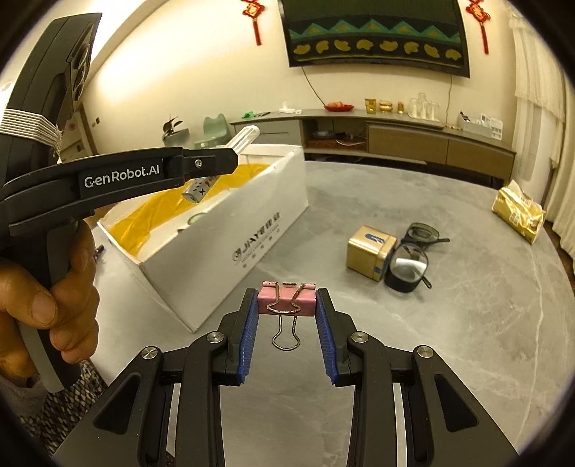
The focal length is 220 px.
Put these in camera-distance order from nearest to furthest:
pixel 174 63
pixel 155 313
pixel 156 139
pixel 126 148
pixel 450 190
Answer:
1. pixel 155 313
2. pixel 450 190
3. pixel 174 63
4. pixel 156 139
5. pixel 126 148

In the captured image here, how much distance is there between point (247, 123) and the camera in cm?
164.9

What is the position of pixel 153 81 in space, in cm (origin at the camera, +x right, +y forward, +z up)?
(-170.4, 196.6, 204.4)

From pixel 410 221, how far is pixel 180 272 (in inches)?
14.31

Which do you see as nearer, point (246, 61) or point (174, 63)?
point (246, 61)

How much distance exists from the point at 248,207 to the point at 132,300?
0.25m

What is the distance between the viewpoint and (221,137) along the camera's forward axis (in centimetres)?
193.7

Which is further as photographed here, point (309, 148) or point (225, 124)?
point (225, 124)

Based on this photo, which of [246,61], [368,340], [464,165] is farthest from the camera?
[246,61]

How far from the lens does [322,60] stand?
4.162 ft

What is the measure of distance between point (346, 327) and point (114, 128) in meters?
4.68

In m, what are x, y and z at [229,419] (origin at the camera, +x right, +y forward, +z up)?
(-0.053, 0.158, -0.177)

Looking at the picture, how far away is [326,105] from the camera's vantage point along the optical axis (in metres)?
1.60

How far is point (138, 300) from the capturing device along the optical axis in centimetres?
29.5

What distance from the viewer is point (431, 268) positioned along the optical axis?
0.861 ft

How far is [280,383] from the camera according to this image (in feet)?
0.61

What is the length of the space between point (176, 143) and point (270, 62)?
1336mm

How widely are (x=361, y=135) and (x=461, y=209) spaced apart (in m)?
1.46

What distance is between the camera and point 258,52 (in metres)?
1.45

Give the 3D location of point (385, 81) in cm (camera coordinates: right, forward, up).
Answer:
(77.5, 126.2, 120.8)

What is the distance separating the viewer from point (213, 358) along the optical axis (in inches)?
2.74

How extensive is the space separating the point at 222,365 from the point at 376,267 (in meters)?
0.23

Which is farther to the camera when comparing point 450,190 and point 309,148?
point 309,148
